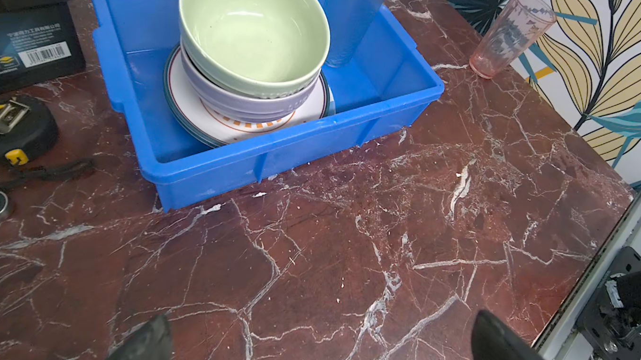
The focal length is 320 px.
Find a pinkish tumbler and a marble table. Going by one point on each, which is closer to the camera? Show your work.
Pinkish tumbler: pixel (507, 33), depth ≈ 57.2 cm
Marble table: pixel (310, 255), depth ≈ 35.0 cm
Comparison: 35.0 < 57.2
Closer to the camera: marble table
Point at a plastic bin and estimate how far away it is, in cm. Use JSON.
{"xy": [295, 156], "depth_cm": 37.0}
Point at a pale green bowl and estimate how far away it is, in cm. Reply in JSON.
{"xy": [256, 19], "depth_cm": 38.8}
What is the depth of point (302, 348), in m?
0.30
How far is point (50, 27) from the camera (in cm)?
32.3
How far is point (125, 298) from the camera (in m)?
0.28
